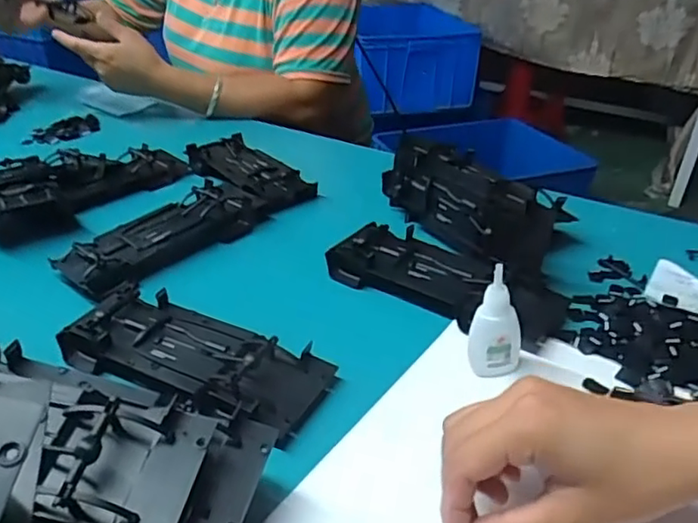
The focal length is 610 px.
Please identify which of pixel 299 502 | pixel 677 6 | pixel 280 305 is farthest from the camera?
pixel 677 6

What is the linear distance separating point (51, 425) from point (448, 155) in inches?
18.35

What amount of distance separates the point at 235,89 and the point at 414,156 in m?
0.452

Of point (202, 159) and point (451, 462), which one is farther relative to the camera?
point (202, 159)

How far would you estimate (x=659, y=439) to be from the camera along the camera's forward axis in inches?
10.58

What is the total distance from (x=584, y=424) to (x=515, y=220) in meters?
0.249

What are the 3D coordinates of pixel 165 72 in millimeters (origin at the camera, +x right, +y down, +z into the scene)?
(-248, -257, 827)

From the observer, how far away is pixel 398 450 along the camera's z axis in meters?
0.375

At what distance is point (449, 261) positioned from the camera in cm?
51.2

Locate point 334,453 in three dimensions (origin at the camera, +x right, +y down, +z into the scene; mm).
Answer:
(-9, 116, 367)

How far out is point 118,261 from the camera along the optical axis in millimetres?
519

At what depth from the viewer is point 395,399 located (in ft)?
1.318

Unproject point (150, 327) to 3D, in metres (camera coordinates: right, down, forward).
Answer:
(-0.144, 0.048, 0.441)

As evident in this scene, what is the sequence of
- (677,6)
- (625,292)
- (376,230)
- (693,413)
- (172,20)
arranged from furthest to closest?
(677,6), (172,20), (376,230), (625,292), (693,413)

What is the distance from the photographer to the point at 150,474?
274mm

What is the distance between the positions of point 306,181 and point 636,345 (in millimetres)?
367

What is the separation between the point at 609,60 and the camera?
235.7 centimetres

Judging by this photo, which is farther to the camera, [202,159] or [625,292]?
[202,159]

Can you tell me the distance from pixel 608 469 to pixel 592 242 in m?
0.346

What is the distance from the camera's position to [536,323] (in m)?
0.463

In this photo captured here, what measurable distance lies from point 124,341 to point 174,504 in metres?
0.187

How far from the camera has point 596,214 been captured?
0.591 meters

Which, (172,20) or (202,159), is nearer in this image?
(202,159)
